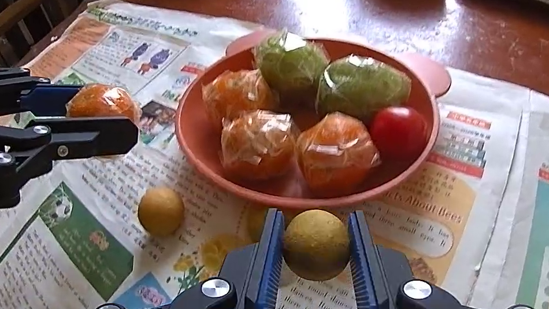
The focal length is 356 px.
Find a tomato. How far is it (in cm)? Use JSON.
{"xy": [398, 132], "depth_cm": 17.2}
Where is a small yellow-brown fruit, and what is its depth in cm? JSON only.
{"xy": [316, 245], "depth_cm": 10.8}
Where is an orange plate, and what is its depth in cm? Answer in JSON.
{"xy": [204, 152], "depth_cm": 19.8}
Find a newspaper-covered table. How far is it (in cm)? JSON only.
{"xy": [521, 53], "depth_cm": 26.2}
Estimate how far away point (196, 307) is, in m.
0.071
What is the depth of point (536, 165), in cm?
18.4
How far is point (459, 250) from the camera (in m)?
0.159
